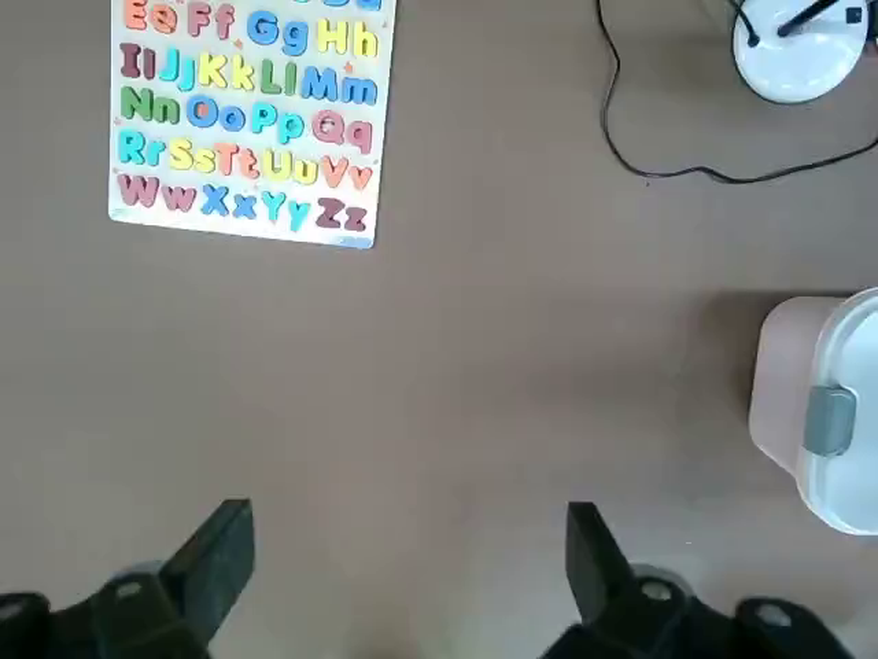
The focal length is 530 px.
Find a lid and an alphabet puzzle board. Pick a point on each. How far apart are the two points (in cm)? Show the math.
Lid: at (837, 467), depth ≈ 50.3 cm
Alphabet puzzle board: at (248, 116), depth ≈ 57.8 cm
Gap in the image plane ≈ 69.3 cm
Depth gap = 57.8 - 50.3 = 7.5 cm
Distance = sqrt(gap in the image plane^2 + depth gap^2) = sqrt(69.3^2 + 7.5^2) = 69.7 cm
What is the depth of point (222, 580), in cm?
12.4
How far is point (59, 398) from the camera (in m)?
0.634
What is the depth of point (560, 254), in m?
0.613
